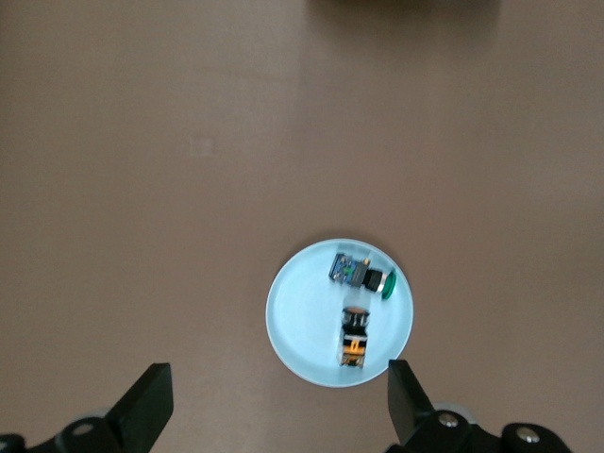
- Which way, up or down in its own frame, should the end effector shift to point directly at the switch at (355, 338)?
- down
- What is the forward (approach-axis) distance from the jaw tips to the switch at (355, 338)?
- ~260 mm
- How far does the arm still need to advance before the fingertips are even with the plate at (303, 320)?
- ~294 mm
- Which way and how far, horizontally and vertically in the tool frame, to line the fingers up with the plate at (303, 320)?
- 7 mm to the right and 78 mm down
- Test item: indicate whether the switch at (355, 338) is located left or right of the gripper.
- right
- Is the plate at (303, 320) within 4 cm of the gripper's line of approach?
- nope
